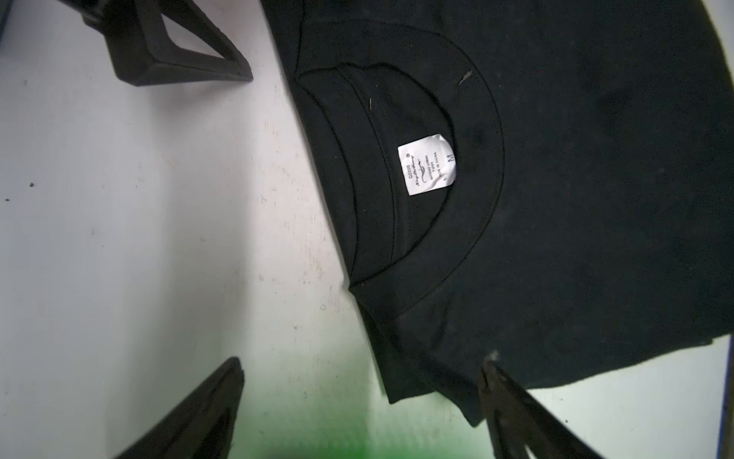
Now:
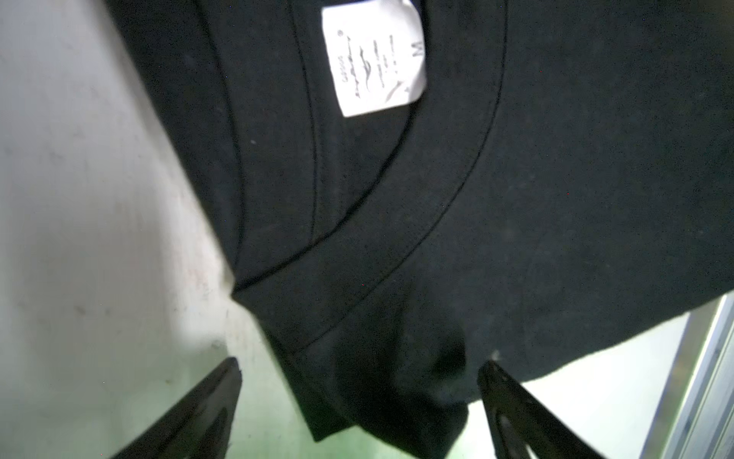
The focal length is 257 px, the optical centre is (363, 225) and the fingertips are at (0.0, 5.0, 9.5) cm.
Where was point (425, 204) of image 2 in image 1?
[459, 242]
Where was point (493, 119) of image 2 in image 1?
[500, 193]
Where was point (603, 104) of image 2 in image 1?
[582, 180]
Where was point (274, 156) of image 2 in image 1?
[374, 216]
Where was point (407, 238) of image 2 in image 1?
[449, 263]
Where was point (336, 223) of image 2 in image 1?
[406, 252]
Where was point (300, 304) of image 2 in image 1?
[384, 296]
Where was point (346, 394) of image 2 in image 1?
[414, 359]
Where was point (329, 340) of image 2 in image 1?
[401, 320]
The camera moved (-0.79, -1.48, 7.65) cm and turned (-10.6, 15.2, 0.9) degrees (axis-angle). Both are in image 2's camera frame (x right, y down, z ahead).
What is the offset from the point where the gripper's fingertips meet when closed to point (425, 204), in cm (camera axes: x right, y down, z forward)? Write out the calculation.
In image 1: (459, 242)
Lens distortion: small
With the camera's turn undone = (459, 242) rotated by (10.6, -15.2, -0.9) degrees = (387, 194)
Parallax in x = 387 - 425 = -38 px
Pixels from centre = 387 - 363 = 24 px
Depth = (focal length * move right - pixels from centre * move ahead) / parallax = (257 * (-0.79) - 24 * 7.65) / (-38) = (-203.03 - 183.6) / (-38) = -386.63 / (-38) = 10.2 cm
Right of the camera = (x - centre x) * depth / focal length = (425 - 363) * 10.2 / 257 = 2.5 cm
Down from the camera = (y - centre y) * depth / focal length = (204 - 225) * 10.2 / 257 = -0.8 cm
Offset = (right, down, depth) - fingertips = (2.5, -0.8, 10.2) - (0.0, 5.0, 9.5) = (2.5, -5.8, 0.7) cm
Between the fingers? no
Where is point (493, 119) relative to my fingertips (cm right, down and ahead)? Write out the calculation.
In image 1: (500, 193)
Lens distortion: small
With the camera's turn undone = (500, 193) rotated by (10.6, -15.2, -0.9) degrees = (424, 147)
Parallax in x = 424 - 493 = -69 px
Pixels from centre = 424 - 363 = 61 px
Depth = (focal length * move right - pixels from centre * move ahead) / parallax = (257 * (-0.79) - 61 * 7.65) / (-69) = (-203.03 - 466.65) / (-69) = -669.68 / (-69) = 9.7 cm
Right of the camera: about 4.9 cm
Down from the camera: about -3.7 cm
Offset = (right, down, depth) - fingertips = (4.9, -3.7, 9.7) - (0.0, 5.0, 9.5) = (4.9, -8.7, 0.2) cm
Between the fingers? no
